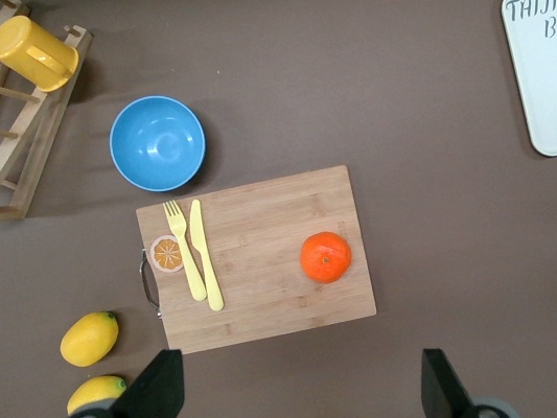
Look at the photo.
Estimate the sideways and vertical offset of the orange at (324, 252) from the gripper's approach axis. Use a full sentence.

To line the gripper up with the orange at (324, 252) in its own frame, it should move 0.003 metres to the right and 0.039 metres down.

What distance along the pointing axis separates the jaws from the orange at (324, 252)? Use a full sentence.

Measured along the approach axis, the fingertips are short of the orange at (324, 252) by 0.399 metres.

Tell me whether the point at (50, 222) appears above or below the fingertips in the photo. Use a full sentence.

The point at (50, 222) appears above the fingertips in the photo.

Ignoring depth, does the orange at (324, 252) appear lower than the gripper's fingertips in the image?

No.

